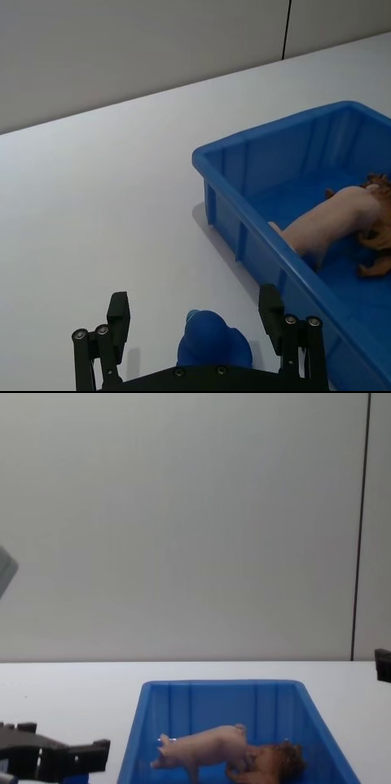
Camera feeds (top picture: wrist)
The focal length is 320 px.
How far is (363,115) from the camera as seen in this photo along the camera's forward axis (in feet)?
0.990

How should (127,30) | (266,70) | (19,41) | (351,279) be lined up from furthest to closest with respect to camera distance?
(266,70) > (127,30) > (19,41) > (351,279)

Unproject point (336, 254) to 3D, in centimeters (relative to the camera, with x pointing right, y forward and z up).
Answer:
(11.3, 26.5, -4.8)

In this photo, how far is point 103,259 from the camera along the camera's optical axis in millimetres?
272

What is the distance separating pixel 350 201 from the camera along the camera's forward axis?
0.229 metres

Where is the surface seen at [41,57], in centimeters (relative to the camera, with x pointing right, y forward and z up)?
(-20.2, 40.3, 18.0)

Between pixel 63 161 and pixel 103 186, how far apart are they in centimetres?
7.3

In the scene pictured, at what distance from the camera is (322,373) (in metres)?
0.138

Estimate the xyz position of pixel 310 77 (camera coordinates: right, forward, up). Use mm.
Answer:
(186, 526, 192)

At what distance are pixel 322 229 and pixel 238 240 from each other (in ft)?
0.190

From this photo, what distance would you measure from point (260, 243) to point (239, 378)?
0.315 ft

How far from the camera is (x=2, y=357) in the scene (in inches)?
8.38

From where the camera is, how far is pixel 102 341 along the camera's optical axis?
15.3cm

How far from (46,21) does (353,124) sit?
0.374 metres

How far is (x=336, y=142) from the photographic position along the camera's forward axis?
0.331 meters

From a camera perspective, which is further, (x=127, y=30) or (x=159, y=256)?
(x=127, y=30)

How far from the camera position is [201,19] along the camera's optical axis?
47.9cm

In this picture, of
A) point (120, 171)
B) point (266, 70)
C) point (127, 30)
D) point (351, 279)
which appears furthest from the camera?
point (266, 70)

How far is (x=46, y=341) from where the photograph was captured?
0.221m

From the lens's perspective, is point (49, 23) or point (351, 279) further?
point (49, 23)

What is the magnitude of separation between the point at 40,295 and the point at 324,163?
11.70 inches

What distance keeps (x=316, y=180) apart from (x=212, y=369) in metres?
0.248

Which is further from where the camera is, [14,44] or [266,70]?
[266,70]
